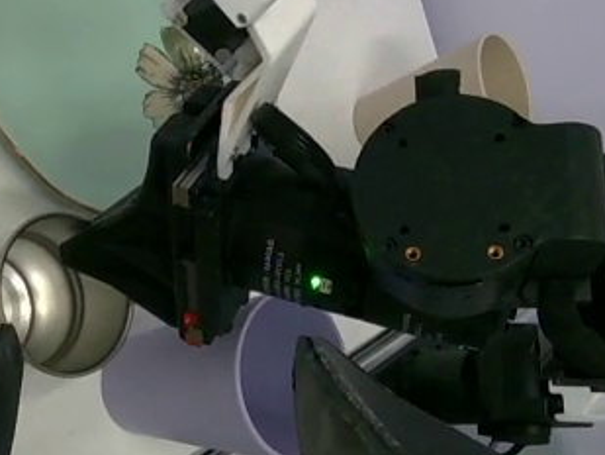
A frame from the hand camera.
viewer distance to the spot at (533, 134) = 24 cm
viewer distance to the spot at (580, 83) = 83 cm
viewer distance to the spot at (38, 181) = 43 cm
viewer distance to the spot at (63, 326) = 37 cm
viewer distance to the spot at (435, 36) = 90 cm
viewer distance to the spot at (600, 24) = 81 cm
